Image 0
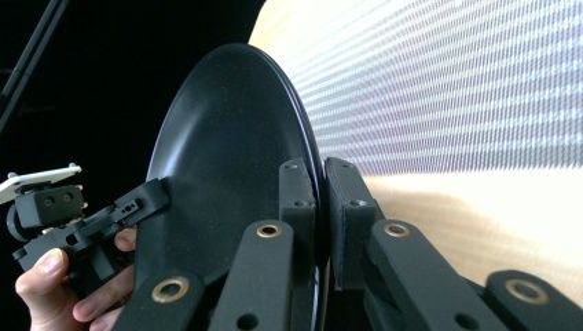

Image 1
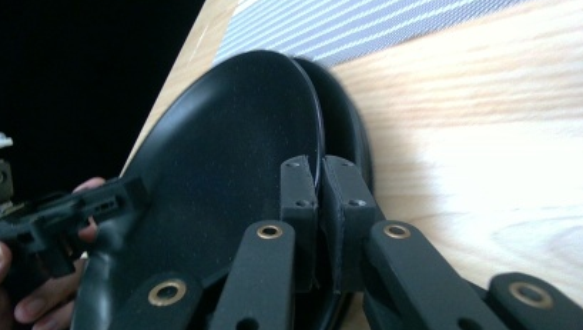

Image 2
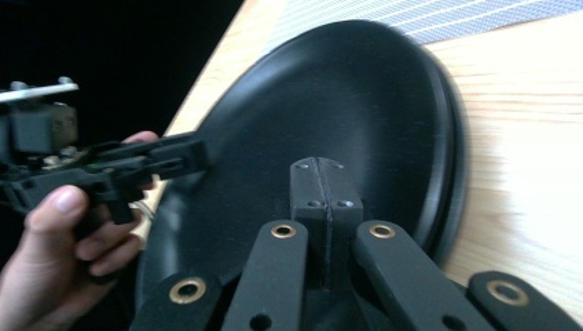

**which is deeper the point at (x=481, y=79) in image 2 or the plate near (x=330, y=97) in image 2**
the plate near (x=330, y=97) in image 2

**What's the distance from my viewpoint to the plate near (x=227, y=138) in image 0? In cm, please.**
about 19.6 cm

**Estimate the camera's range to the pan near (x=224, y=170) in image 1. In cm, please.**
about 19.8 cm

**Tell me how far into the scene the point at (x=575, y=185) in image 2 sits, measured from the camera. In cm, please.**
about 11.0 cm

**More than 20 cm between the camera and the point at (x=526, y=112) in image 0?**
no

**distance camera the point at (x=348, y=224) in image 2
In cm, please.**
about 7.8 cm

